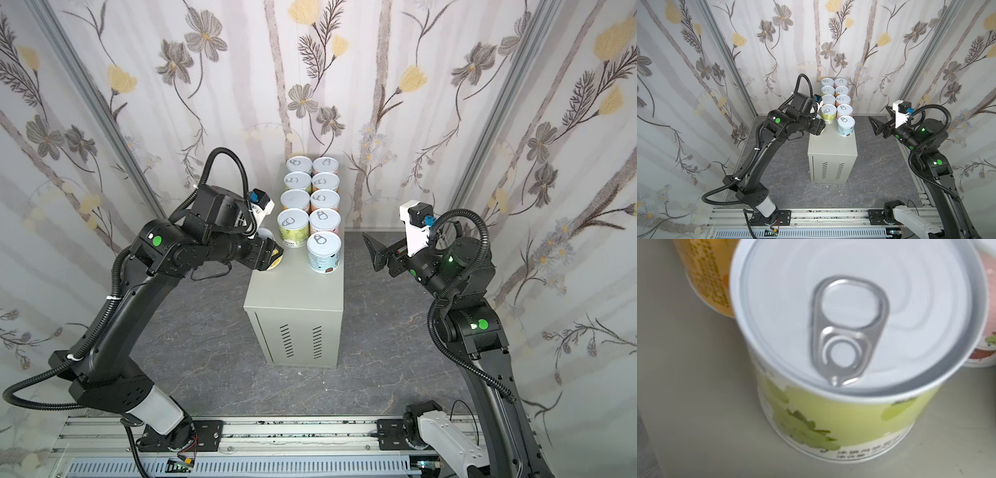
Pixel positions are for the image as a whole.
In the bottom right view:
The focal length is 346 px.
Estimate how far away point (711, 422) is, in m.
0.147
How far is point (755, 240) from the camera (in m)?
0.104
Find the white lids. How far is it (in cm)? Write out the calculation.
Pixel: (899, 266)
Opposite edges: (731, 291), (986, 291)
Apparent span = 986 − 731 = 255 px
True span ≈ 7.3 cm
Depth = focal length × true span / apparent span = 346 × 7.3 / 255 = 9.9 cm
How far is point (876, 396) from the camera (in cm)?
8.6
